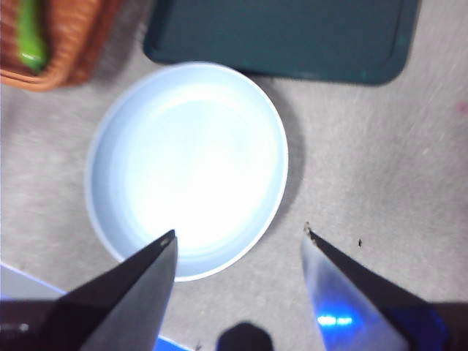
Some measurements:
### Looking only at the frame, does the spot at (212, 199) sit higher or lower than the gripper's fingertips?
Higher

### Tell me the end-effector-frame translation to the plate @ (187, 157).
Left 0.052 m, down 0.030 m, forward 0.205 m

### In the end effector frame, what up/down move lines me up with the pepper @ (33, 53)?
Up 0.065 m

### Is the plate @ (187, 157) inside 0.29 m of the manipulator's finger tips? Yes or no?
Yes

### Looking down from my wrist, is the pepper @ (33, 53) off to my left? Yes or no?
Yes

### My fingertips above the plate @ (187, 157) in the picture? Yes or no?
No

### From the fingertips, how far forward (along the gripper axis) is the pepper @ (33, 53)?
Approx. 0.277 m

